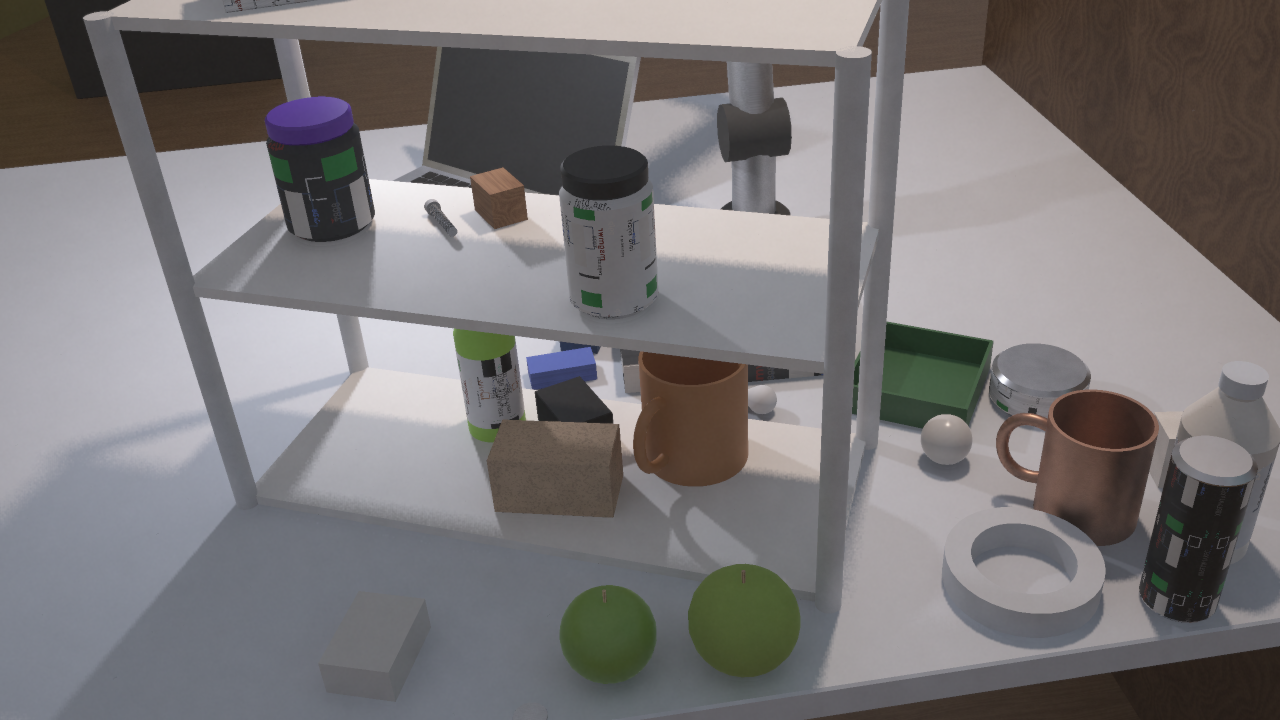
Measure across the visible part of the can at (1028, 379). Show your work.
Actual size ≈ 8.4 cm
Edge pixels: (990, 376), (1089, 384)
Apparent size = √((1089 - 990)² + (384 - 376)²) = 99 px
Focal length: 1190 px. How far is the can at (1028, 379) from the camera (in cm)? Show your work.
Distance from the camera = focal length × actual size / apparent size = 1190 × 8.4 / 99 = 101.0 cm
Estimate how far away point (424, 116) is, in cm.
347.2
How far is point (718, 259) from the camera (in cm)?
89.1
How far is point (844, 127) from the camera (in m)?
0.668
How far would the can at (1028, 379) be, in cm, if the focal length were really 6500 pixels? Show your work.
Distance from the camera = focal length × actual size / apparent size = 6500 × 8.4 / 99 = 551.5 cm
